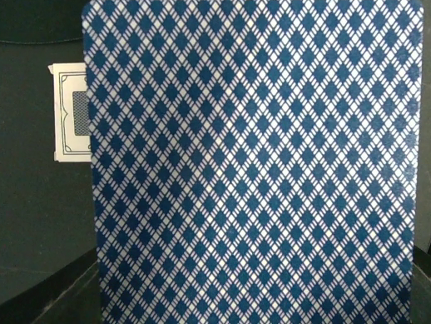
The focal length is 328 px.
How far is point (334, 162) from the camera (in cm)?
6.3
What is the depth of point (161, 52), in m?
0.060
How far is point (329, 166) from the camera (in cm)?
6.3
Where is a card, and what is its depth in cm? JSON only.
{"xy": [252, 166], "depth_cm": 6.3}
